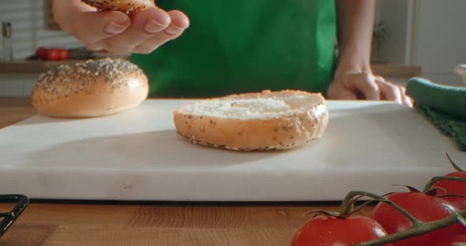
**Is point <269, 38> nearer the camera than the sesame seed bagel at <254, 120>, or is it the reverse? Answer in a sentence.**
Of point <269, 38> and the sesame seed bagel at <254, 120>, the camera is closer to the sesame seed bagel at <254, 120>.

**Is point <75, 173> at a shallower depth than point <91, 83>?**
Yep.

**How far is point <196, 28> from me, looking through this camera? Answer in a sentence.**
The z-distance from the camera to point <196, 28> is 71.8 cm.

